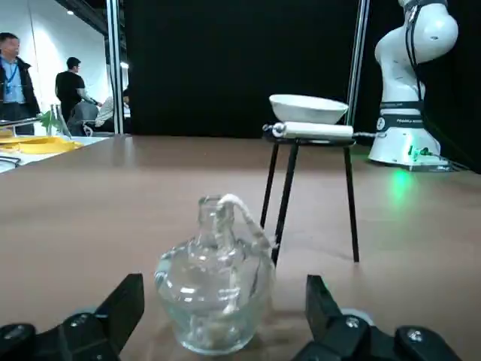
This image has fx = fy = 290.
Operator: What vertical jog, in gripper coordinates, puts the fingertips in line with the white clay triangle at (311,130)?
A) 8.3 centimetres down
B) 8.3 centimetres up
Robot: B
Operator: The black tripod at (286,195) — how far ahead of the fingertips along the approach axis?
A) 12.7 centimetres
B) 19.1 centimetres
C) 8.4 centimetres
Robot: C
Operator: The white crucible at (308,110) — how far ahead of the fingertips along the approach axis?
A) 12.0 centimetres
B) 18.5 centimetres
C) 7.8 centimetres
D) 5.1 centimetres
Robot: C
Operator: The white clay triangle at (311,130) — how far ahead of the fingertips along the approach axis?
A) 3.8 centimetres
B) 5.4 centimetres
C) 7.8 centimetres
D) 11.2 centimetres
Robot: C
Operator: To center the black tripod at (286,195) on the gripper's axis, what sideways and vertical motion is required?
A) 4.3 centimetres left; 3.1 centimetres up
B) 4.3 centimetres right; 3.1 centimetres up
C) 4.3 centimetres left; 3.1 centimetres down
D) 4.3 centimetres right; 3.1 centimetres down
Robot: B
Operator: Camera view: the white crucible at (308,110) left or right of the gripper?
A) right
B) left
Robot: A
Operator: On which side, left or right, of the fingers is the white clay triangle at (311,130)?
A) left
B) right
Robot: B
